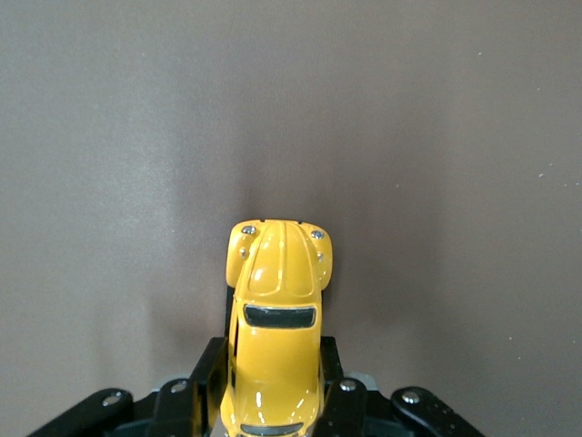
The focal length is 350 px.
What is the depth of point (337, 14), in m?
0.173
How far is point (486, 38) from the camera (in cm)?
18.5
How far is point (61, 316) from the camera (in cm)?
16.4
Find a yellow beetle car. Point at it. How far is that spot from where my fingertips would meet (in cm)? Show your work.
Where the fingertips would meet: at (271, 355), depth ≈ 16.4 cm
Yellow beetle car: at (279, 259), depth ≈ 14.7 cm
Ahead = object depth − fingertip depth = 14.7 − 16.4 = -1.7 cm
Right of the fingertips ≈ 0.4 cm
Down from the fingertips ≈ -4.7 cm
Distance = √(ahead² + right² + down²) = √((-1.7)² + 0.4² + (-4.7)²) = 5.0 cm
